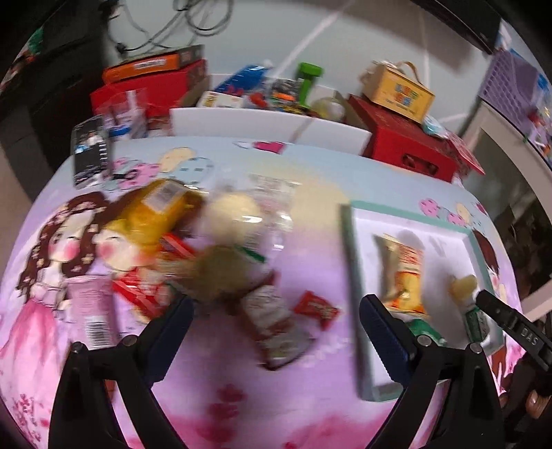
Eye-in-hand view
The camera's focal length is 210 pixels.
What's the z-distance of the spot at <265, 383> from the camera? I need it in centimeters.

The spot at <265, 383> sits about 15.3 centimeters away.

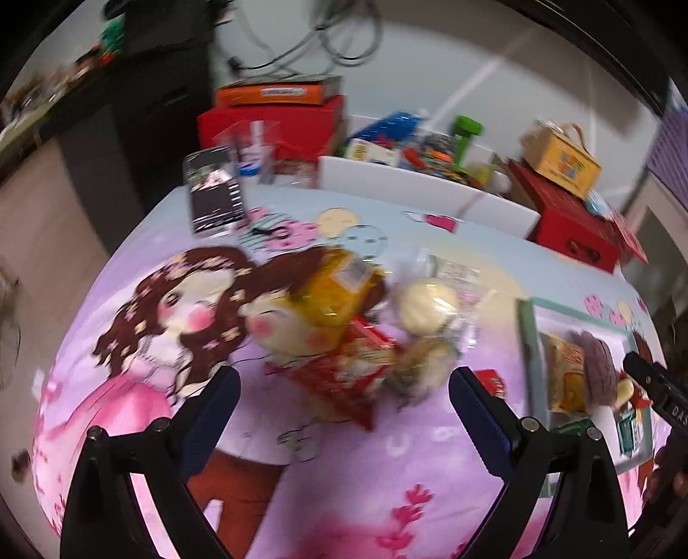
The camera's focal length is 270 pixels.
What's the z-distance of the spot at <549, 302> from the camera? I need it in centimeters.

The spot at <549, 302> sits about 25.9 centimeters away.

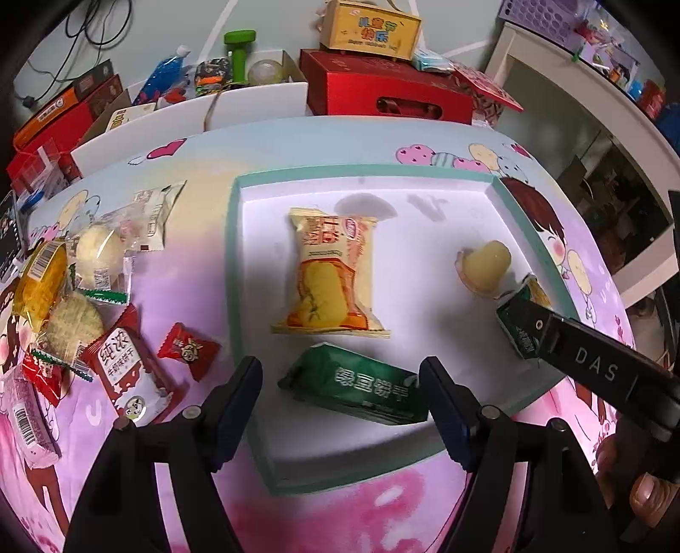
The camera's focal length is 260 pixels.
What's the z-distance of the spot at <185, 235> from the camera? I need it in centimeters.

The spot at <185, 235> sits about 19.5 centimeters away.

